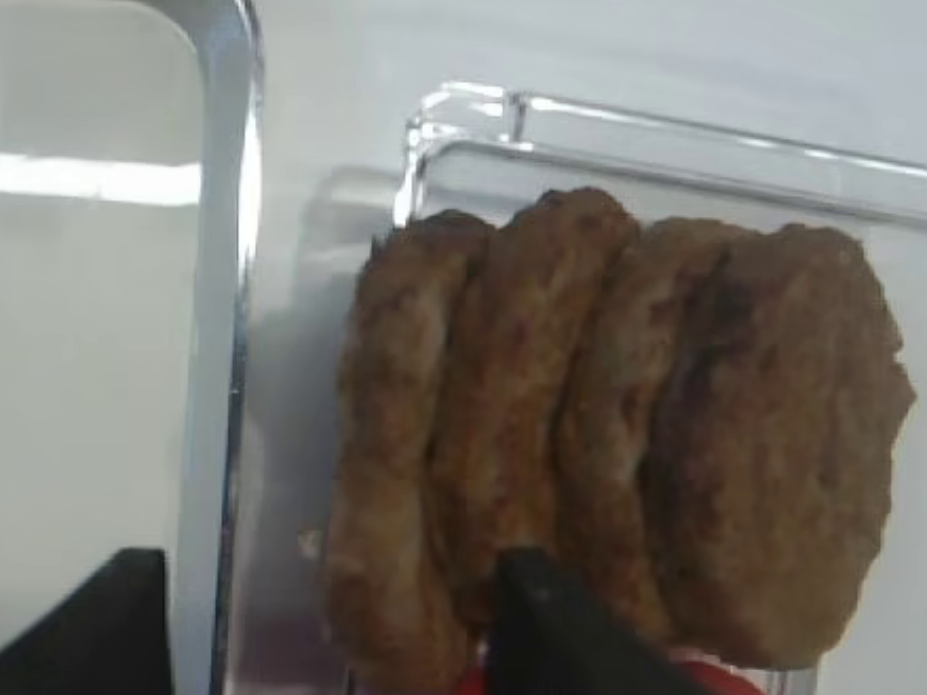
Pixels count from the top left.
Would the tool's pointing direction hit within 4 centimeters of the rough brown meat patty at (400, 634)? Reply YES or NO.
YES
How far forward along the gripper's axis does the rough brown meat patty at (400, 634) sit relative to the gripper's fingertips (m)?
0.032 meters
